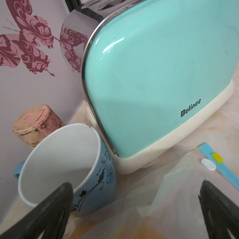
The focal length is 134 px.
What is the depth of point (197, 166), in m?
0.197
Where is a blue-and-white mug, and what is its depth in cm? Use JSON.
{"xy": [65, 165], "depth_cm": 15.6}
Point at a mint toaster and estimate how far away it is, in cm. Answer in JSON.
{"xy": [158, 83], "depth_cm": 14.1}
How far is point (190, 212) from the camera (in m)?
0.162
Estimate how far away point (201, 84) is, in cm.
18.3
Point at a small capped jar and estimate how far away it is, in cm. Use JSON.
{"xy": [36, 124], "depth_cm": 15.5}
